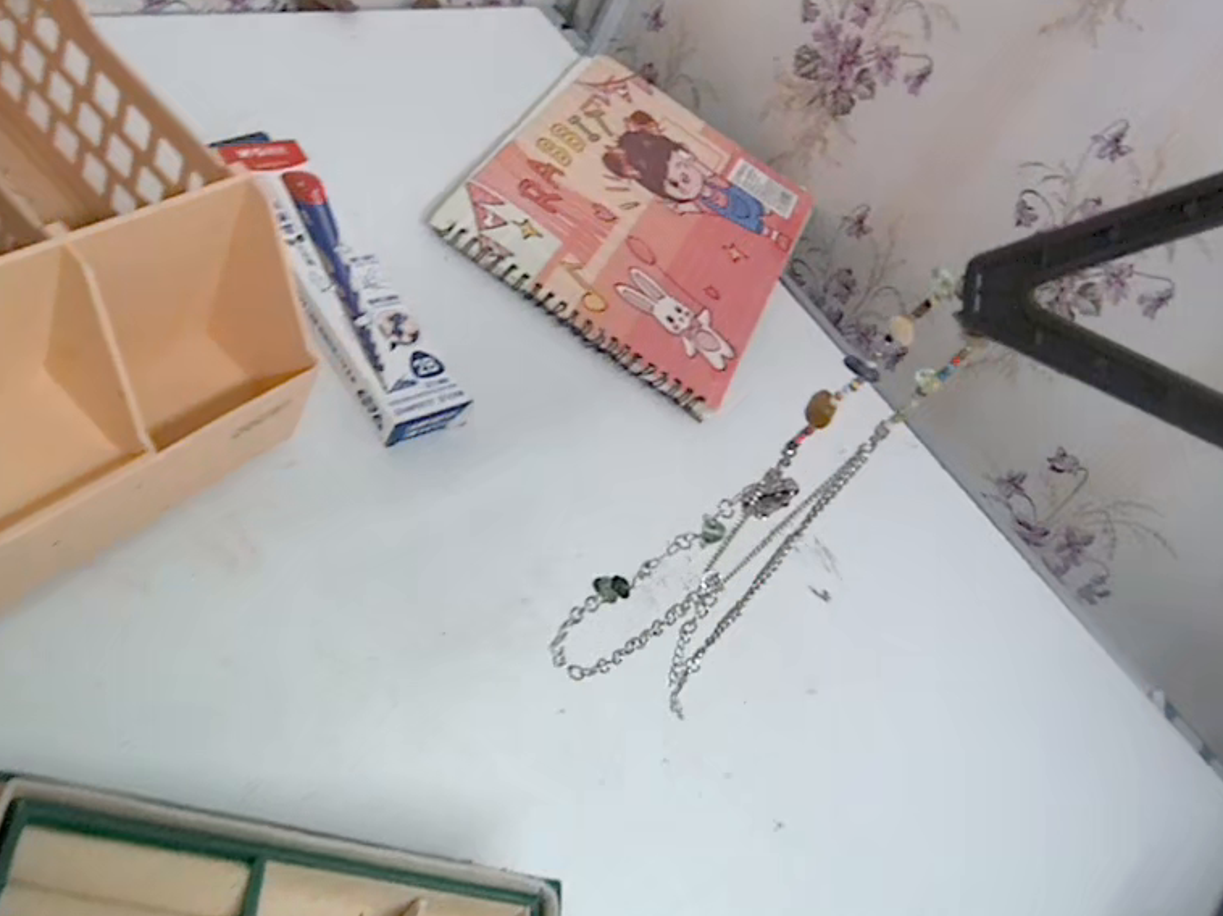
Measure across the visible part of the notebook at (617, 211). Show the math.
True size ≈ 19.2 cm
Opposite edges: (510, 136), (761, 313)
Apparent size = √((761 - 510)² + (313 - 136)²) = 307 px
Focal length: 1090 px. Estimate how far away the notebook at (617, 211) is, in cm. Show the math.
Distance from the camera = focal length · true size / apparent size = 1090 · 19.2 / 307 = 68.2 cm
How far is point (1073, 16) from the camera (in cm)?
67.9
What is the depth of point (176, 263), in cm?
42.8
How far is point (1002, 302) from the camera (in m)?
0.240
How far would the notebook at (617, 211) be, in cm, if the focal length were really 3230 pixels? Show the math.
Distance from the camera = focal length · true size / apparent size = 3230 · 19.2 / 307 = 202.0 cm
